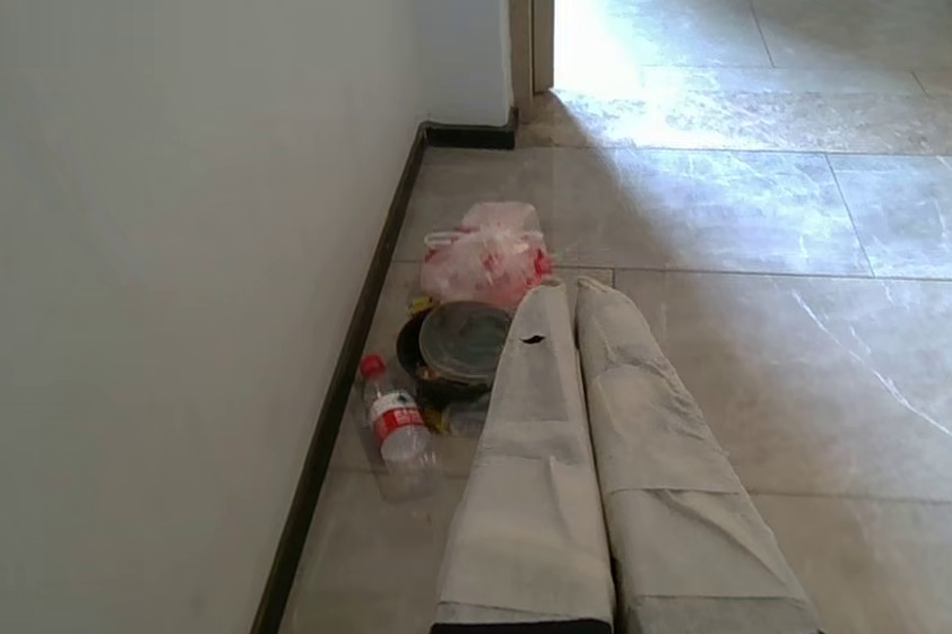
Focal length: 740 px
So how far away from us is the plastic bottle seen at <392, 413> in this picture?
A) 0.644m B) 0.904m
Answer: B)
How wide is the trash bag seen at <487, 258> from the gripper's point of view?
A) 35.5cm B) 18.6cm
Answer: B)
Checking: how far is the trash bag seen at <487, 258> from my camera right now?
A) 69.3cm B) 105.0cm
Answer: B)
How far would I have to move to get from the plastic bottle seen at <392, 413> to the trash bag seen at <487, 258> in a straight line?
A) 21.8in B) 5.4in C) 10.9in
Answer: C)
